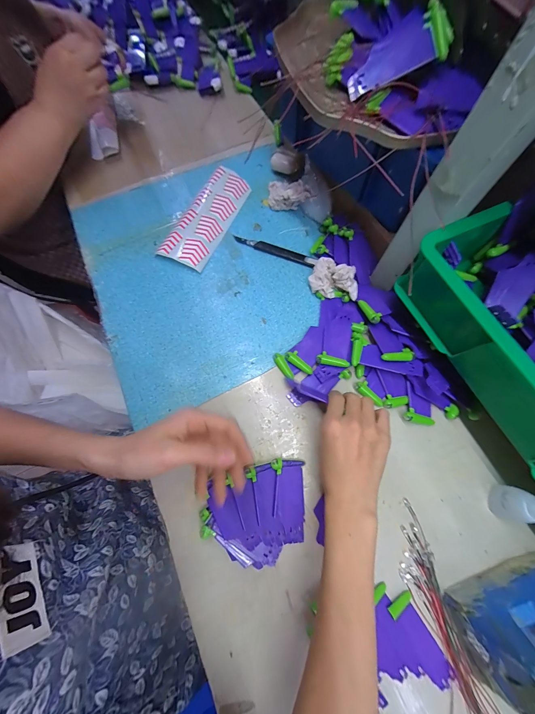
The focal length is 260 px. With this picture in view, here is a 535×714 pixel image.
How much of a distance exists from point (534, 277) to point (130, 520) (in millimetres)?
573

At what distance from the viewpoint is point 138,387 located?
36.0 cm

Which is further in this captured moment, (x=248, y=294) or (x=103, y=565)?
(x=248, y=294)

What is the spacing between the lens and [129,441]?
23.3 cm

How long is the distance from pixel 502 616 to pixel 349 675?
161 millimetres

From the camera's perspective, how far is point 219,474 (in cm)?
24.1

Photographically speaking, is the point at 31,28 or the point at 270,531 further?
the point at 31,28

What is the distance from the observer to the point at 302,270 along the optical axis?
0.425 meters

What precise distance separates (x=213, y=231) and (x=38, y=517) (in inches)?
16.94

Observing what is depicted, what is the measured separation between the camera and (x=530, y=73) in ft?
0.561

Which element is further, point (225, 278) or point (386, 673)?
point (225, 278)

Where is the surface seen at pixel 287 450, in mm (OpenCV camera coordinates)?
(26, 122, 336)

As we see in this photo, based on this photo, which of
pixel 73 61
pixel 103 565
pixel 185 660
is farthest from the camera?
pixel 73 61

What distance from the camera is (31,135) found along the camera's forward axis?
15.01 inches

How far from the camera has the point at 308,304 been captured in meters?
0.406

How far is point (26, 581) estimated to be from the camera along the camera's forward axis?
0.182 m

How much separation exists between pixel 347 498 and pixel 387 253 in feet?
1.011

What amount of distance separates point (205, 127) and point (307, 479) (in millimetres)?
742

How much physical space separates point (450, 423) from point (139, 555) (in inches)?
16.73

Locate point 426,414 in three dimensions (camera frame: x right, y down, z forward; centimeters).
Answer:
(21.3, 7.7, 34.3)

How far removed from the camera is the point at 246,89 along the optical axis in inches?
22.99

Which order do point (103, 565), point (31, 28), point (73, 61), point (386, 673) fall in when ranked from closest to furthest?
point (103, 565) → point (386, 673) → point (73, 61) → point (31, 28)

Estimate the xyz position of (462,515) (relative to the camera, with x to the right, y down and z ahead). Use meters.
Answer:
(0.236, 0.191, 0.310)
